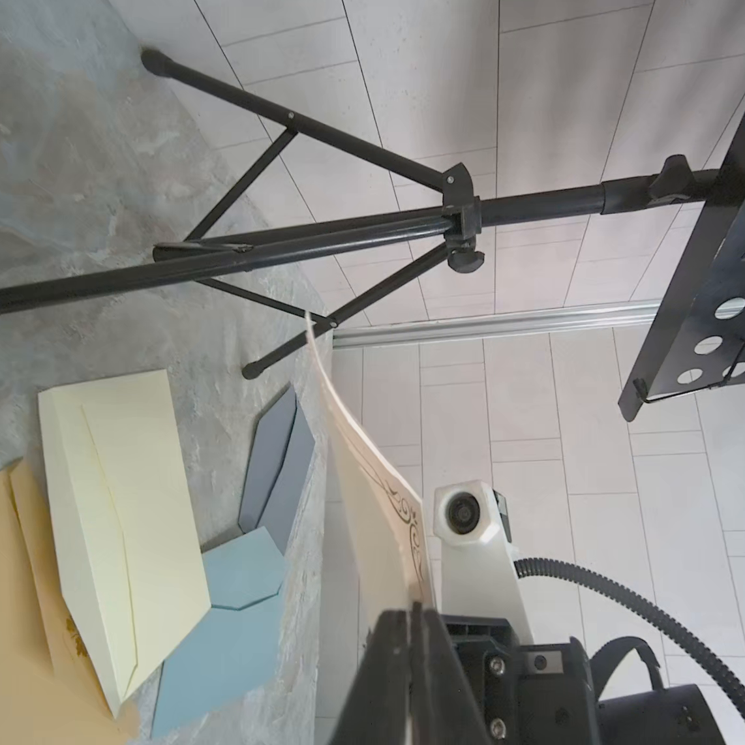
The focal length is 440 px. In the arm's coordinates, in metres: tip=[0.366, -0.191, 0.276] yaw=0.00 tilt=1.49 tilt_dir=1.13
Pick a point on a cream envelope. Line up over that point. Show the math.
Cream envelope: at (122, 520)
Where the gripper would land: left of the image
Error right in the image ≈ 0.182 m
Error up in the image ≈ 0.106 m
Image right, in the arm's axes = (cos(yaw), sin(yaw)) = (cos(0.00), sin(0.00)) = (1.000, 0.000)
Image up, in the arm's axes = (-sin(yaw), cos(yaw)) = (0.000, 1.000)
Move = error right × image right + error up × image up = 0.182 × (1.000, 0.000) + 0.106 × (0.000, 1.000) = (0.182, 0.106) m
Target = tip + move = (0.366, -0.191) + (0.182, 0.106) = (0.548, -0.085) m
Length of the move = √(0.182² + 0.106²) = 0.211 m
Already lined up (within 0.02 m)? 0.211 ≥ 0.02, so no
